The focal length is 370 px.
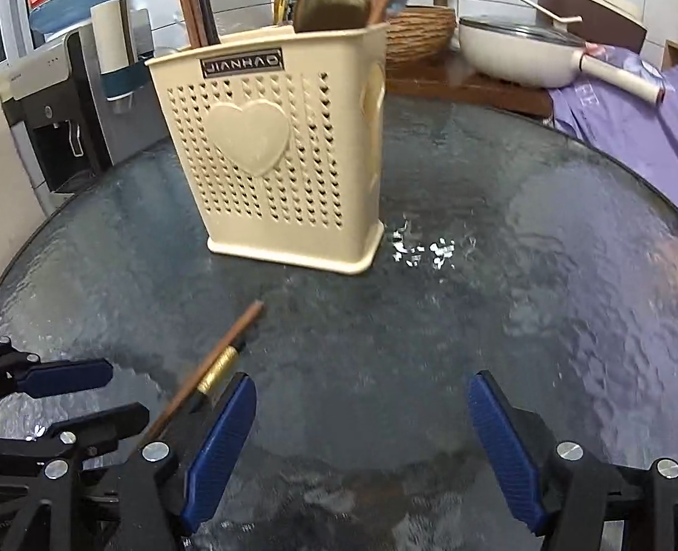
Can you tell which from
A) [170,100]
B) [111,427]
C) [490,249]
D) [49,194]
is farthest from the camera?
[49,194]

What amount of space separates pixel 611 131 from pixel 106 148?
1082mm

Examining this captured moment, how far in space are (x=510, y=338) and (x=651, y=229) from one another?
0.751 feet

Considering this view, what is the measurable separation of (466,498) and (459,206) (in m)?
0.238

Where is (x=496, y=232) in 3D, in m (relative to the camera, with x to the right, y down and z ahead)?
(0.126, -0.035, 0.278)

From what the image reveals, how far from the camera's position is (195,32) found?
0.692ft

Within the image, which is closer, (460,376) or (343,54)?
(343,54)

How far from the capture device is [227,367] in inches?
8.00

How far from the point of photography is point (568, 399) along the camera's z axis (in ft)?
0.547

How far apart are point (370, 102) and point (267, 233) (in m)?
0.115

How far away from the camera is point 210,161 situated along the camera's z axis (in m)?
0.226

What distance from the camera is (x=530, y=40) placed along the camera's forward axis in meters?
0.517

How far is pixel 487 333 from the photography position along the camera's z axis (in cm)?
20.8

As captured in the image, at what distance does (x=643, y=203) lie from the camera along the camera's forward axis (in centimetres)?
30.2

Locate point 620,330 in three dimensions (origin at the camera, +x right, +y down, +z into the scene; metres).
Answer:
(0.186, 0.037, 0.193)

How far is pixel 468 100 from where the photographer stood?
627 millimetres

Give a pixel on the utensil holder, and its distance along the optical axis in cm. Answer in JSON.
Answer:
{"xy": [275, 154], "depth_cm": 20.5}

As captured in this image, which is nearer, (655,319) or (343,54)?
(343,54)
